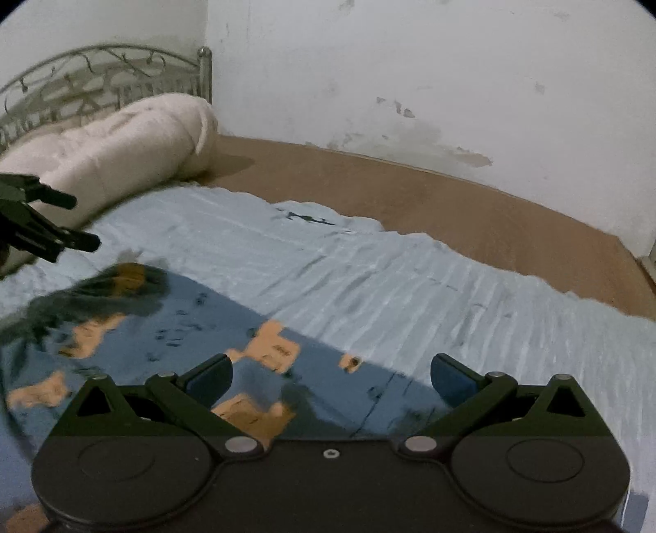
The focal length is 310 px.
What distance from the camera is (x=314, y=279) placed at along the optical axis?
0.346 meters

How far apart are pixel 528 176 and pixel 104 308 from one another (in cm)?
120.5

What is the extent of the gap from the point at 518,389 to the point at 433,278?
0.266m

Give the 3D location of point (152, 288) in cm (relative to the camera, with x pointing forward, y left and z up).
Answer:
(29.6, 19.8, -0.9)

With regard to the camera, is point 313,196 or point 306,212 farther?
point 313,196

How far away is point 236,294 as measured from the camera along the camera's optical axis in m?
0.321

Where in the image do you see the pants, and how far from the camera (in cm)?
(197, 328), 25.4 cm

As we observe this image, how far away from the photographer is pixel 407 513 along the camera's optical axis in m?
0.036

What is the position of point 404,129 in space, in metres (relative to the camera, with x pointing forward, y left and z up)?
(1.073, -0.282, 0.588)

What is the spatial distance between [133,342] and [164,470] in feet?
0.813

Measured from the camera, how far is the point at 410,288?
1.058ft

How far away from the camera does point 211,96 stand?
4.941 ft

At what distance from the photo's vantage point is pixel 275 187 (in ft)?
2.595

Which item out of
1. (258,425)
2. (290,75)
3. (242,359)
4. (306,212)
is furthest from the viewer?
(290,75)

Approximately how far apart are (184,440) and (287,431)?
0.150m

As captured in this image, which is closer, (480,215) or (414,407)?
(414,407)

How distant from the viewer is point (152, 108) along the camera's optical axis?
0.654 metres

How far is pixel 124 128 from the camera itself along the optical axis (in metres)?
0.560

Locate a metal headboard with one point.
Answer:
(102, 78)
